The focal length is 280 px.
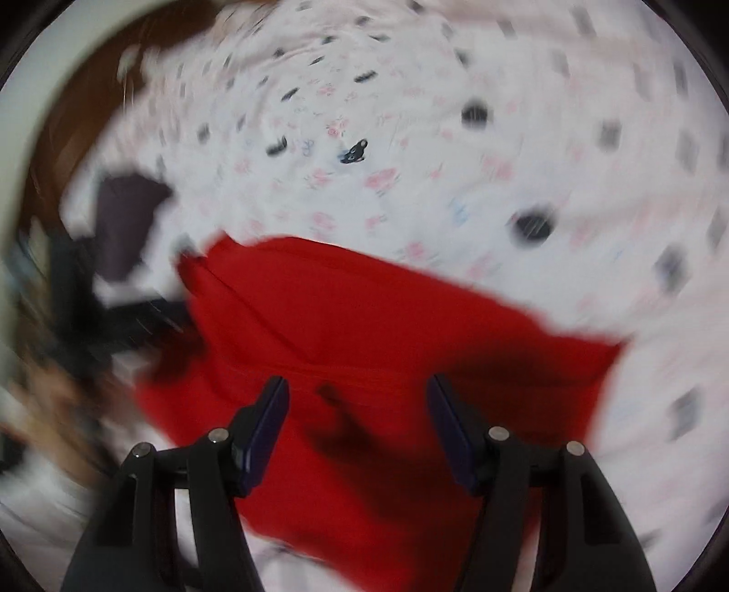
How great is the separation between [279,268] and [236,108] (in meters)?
0.421

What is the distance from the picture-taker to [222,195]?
28.3cm

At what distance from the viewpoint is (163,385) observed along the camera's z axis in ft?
0.686

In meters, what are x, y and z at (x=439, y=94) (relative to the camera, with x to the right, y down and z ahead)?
(0.098, -0.251, 0.250)

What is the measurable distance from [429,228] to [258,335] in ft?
0.487

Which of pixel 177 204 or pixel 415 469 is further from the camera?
pixel 177 204

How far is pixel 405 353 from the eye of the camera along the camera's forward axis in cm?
16.5

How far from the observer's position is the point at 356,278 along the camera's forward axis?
0.192m

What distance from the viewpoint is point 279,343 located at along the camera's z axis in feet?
0.633

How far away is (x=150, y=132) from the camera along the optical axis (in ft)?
1.643

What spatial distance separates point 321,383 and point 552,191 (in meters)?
0.236

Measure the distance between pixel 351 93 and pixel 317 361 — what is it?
34.5 cm

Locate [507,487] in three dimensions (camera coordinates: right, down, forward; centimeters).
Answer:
(3.8, 4.5, 5.1)

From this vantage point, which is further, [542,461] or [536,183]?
[536,183]

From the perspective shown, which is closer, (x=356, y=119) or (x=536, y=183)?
(x=536, y=183)

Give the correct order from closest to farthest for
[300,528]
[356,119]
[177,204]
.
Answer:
[300,528]
[356,119]
[177,204]

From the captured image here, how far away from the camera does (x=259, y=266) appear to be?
0.216 meters

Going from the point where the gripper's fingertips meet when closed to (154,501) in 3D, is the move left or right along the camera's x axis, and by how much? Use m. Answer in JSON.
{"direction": "left", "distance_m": 0.053}

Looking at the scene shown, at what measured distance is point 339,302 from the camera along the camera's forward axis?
18.9 cm

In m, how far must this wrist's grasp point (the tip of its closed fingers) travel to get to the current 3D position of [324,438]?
0.063

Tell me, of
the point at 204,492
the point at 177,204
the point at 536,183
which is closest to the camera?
the point at 204,492

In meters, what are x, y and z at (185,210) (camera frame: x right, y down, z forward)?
(-0.221, -0.125, 0.300)

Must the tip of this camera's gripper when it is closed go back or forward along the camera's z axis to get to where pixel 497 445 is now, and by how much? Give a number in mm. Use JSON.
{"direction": "back", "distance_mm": 61}

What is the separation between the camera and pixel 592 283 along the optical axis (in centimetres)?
15.0

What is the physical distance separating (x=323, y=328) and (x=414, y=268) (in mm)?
74

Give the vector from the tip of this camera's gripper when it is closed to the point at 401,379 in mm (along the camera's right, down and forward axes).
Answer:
(26, 7, 32)

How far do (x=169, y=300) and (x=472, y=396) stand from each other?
0.244m
